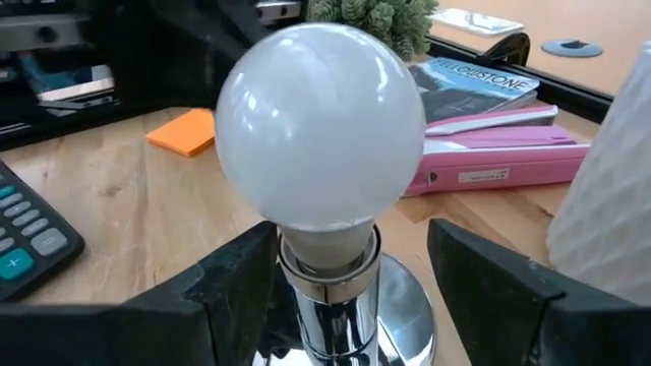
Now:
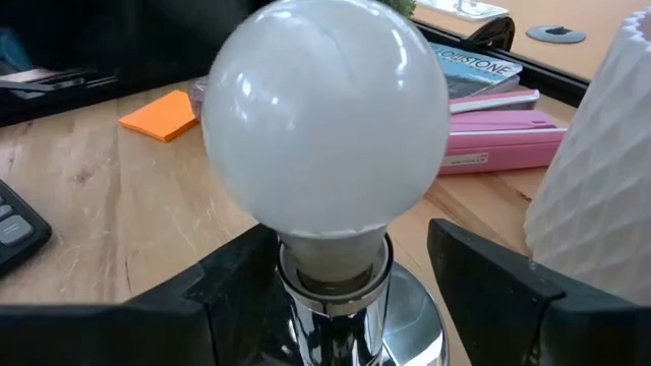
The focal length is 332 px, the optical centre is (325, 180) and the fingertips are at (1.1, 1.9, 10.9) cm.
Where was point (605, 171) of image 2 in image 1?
[631, 189]
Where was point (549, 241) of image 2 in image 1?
[574, 258]
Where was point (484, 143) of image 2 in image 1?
[503, 159]
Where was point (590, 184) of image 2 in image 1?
[615, 202]
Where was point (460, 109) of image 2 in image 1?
[478, 125]
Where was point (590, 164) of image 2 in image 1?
[615, 182]
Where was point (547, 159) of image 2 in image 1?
[569, 175]
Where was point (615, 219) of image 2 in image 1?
[644, 238]
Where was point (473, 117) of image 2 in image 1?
[491, 133]
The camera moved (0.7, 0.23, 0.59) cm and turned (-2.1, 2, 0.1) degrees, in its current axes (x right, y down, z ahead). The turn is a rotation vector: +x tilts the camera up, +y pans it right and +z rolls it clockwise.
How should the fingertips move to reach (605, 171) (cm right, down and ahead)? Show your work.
Same point in image 1: (631, 189)
Lens distortion: small
With the camera's turn undone = (631, 189) rotated by (2.1, -2, -0.1) degrees = (610, 176)
Disparity in x = 610 − 605 = 5 px, too small to triangulate
Depth ≈ 13.1 cm
Right of the camera ≈ 11.2 cm
Down from the camera ≈ -0.4 cm
From the fingertips = (right, down, depth) − fingertips = (11.2, -0.4, 13.1) − (1.1, 1.9, 10.9) = (10.1, -2.3, 2.2) cm
Is that point where the fingertips would close? no
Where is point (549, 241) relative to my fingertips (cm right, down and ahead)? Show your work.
Same point in image 1: (574, 258)
Lens distortion: small
With the camera's turn undone = (574, 258) rotated by (2.1, -2, -0.1) degrees = (555, 243)
Disparity in x = 555 − 549 = 6 px, too small to triangulate
Depth ≈ 16.8 cm
Right of the camera ≈ 11.5 cm
Down from the camera ≈ 3.1 cm
From the fingertips = (right, down, depth) − fingertips = (11.5, 3.1, 16.8) − (1.1, 1.9, 10.9) = (10.4, 1.2, 5.9) cm
Is that point where the fingertips would close? no
